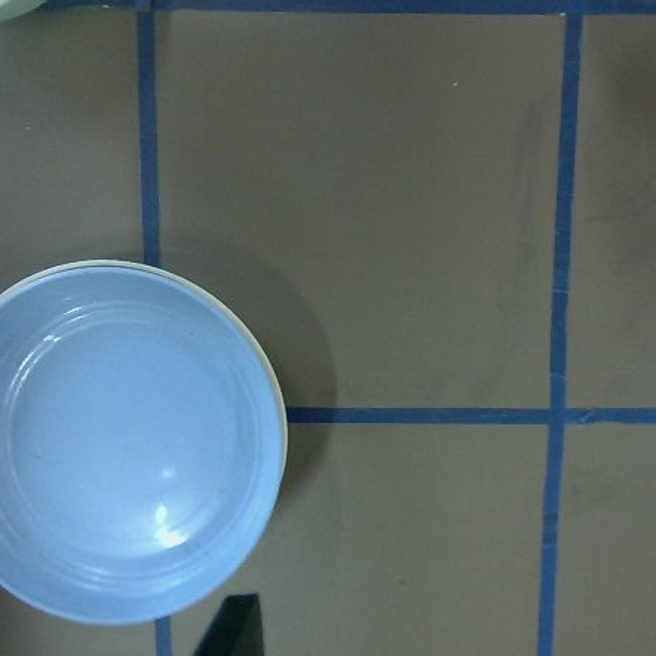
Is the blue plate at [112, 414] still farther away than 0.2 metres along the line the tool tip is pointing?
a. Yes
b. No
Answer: a.
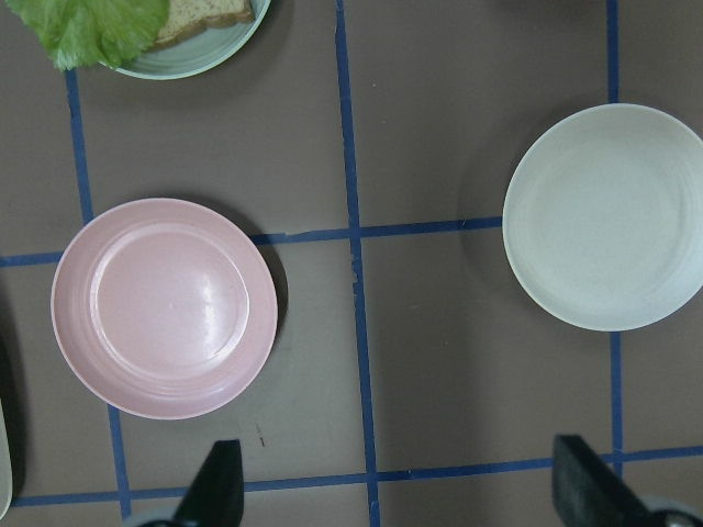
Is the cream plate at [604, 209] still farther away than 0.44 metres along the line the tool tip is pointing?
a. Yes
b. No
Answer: b.
